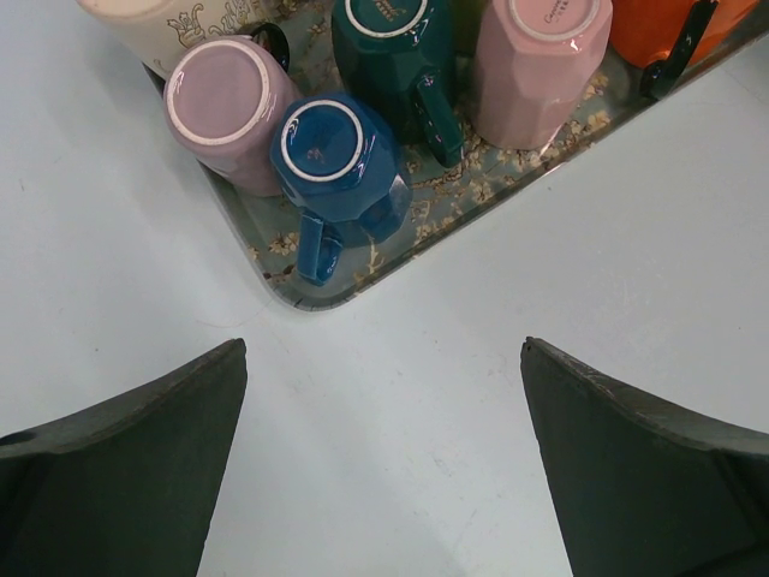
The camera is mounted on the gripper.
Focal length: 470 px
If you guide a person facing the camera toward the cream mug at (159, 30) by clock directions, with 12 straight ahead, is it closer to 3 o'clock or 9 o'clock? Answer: 3 o'clock
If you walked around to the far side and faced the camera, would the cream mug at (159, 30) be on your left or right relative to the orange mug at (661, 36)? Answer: right
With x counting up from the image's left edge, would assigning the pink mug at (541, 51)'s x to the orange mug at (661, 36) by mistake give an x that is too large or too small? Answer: too small
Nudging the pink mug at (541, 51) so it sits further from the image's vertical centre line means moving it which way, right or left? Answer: right
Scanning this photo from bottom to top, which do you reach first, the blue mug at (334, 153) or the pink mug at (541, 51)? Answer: the blue mug
